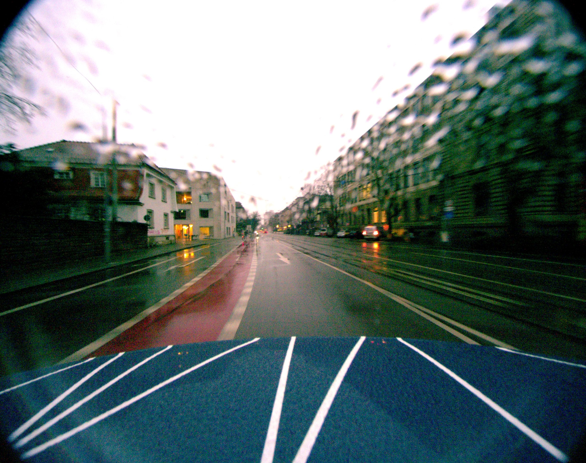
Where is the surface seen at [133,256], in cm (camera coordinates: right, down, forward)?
(-1157, 160, 1482)

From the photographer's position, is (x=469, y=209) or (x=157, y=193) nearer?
(x=469, y=209)

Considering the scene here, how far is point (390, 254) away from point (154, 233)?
23.2 meters

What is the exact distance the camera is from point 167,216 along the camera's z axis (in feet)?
84.7

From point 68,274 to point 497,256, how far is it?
2241 cm

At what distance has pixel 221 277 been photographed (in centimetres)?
768

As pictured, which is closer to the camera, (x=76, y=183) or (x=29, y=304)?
(x=29, y=304)

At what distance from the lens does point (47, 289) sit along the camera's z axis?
22.6ft

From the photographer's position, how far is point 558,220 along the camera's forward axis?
1559 cm

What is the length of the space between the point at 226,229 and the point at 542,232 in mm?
45053

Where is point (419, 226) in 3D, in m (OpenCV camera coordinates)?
(16.23, -0.98, 26.74)

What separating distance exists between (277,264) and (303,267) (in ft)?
5.09

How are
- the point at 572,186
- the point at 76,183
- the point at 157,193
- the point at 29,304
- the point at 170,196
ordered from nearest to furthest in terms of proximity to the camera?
the point at 29,304, the point at 572,186, the point at 76,183, the point at 157,193, the point at 170,196

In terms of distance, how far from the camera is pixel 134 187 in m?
19.3

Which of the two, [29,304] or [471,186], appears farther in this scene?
[471,186]

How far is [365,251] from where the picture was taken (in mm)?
14365

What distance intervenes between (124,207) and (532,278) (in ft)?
86.8

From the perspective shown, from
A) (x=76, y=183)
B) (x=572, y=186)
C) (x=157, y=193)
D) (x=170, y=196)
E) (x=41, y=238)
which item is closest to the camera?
(x=41, y=238)

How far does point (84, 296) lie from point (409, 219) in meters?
32.6

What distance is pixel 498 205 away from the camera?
17918 millimetres

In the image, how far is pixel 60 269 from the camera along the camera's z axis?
32.7 ft

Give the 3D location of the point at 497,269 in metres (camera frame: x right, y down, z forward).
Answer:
(7.68, 1.33, 7.76)

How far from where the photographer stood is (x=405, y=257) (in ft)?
36.3
